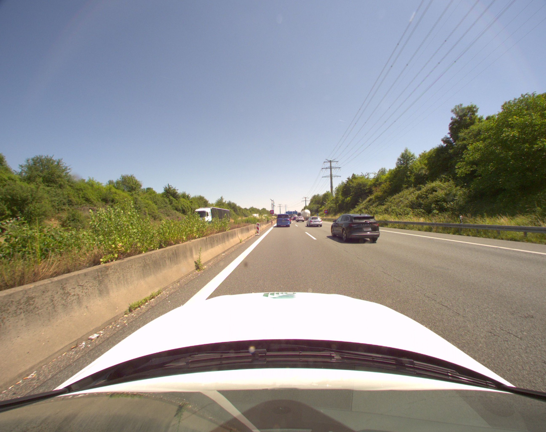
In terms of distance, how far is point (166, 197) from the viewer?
51.5 metres

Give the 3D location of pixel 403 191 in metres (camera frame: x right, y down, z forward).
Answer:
(21.37, -3.97, 34.57)

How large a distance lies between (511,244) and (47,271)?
1563 centimetres

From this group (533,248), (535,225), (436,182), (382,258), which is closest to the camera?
(382,258)

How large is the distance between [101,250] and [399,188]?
44.3 m

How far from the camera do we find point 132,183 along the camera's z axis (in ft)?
134

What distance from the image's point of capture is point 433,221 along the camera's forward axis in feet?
60.9

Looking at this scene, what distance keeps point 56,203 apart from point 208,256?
101 ft

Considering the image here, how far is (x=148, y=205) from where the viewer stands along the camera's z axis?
39920 millimetres

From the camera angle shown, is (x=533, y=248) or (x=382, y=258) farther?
(x=533, y=248)

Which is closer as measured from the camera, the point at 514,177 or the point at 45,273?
the point at 45,273

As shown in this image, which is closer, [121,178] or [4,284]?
[4,284]

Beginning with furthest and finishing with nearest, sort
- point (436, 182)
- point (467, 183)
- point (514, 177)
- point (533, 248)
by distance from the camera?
point (436, 182)
point (467, 183)
point (514, 177)
point (533, 248)

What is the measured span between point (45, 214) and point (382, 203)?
4715 centimetres

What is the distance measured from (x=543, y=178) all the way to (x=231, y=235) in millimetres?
24157

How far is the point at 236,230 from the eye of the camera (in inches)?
460

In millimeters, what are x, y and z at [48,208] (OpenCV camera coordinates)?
(-23434, -637, 20949)

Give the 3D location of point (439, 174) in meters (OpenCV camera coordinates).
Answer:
(23.45, -5.64, 29.39)

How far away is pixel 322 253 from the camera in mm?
8081

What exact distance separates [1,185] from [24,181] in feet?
17.7

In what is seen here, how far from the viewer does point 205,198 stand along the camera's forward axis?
74317 mm

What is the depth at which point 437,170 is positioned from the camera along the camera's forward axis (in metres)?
29.5

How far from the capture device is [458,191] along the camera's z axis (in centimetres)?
2063
